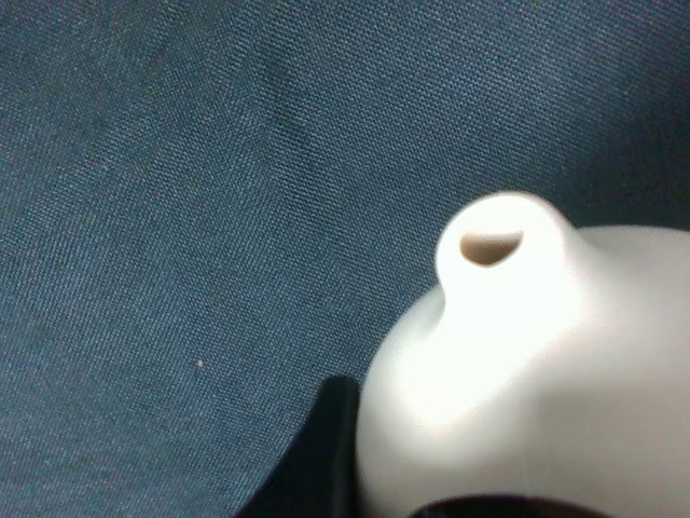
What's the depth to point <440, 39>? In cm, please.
24.8
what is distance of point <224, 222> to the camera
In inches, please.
10.9
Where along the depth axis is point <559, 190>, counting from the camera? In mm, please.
265
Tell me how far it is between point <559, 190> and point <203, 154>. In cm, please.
14.5
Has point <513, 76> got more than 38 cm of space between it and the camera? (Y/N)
N
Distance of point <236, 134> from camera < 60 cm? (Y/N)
Y
